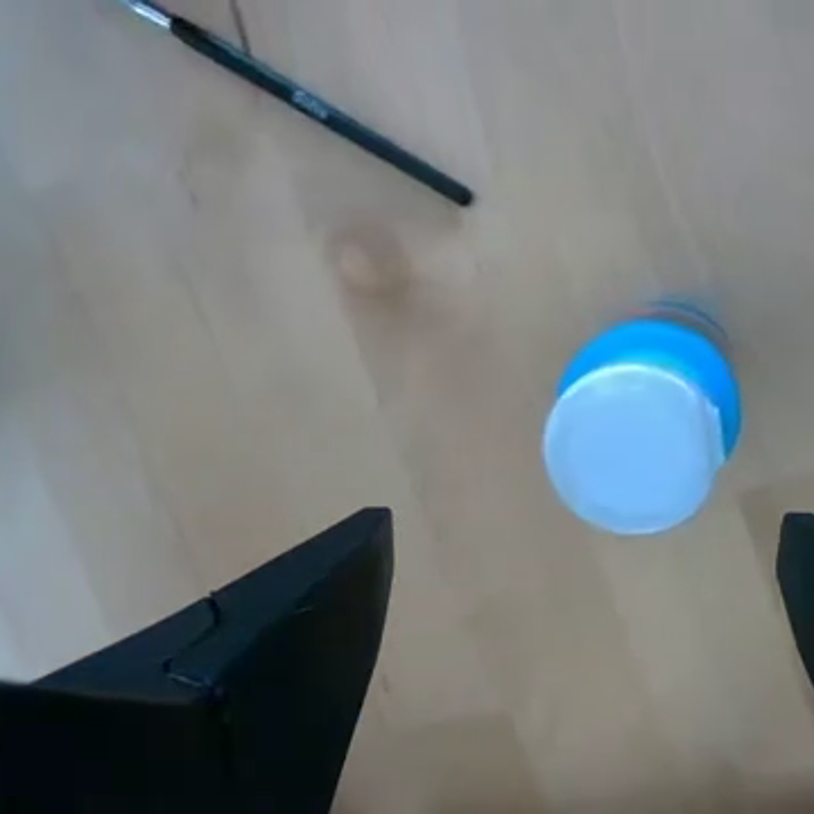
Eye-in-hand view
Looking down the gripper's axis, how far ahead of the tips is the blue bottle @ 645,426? Roughly 7 mm
